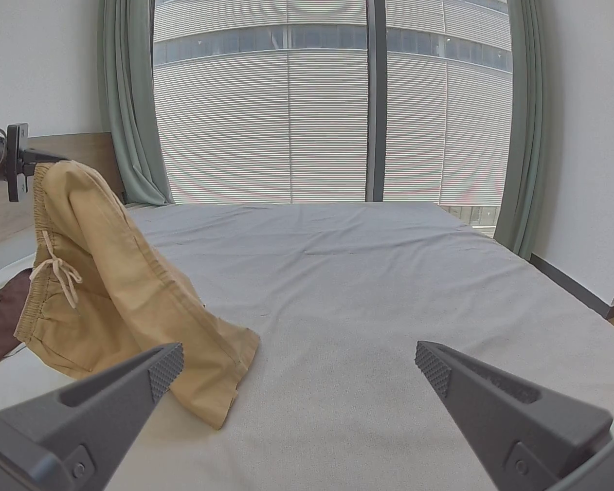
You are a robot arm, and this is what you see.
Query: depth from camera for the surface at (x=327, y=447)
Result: Estimated at 28.6cm.
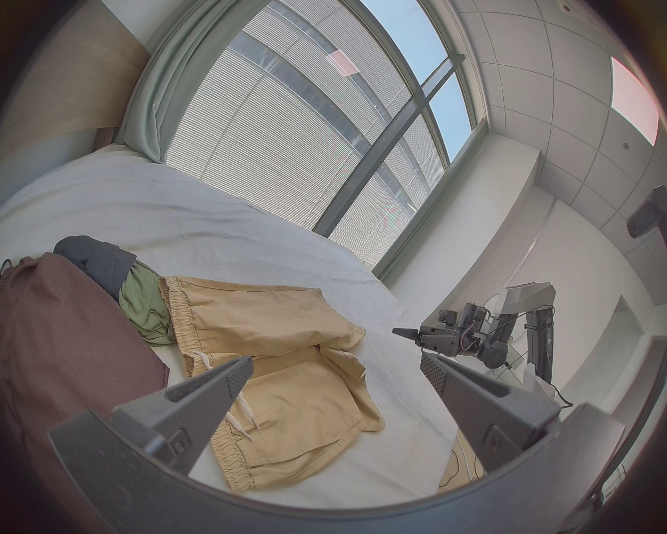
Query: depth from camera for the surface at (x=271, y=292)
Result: Estimated at 45.5cm.
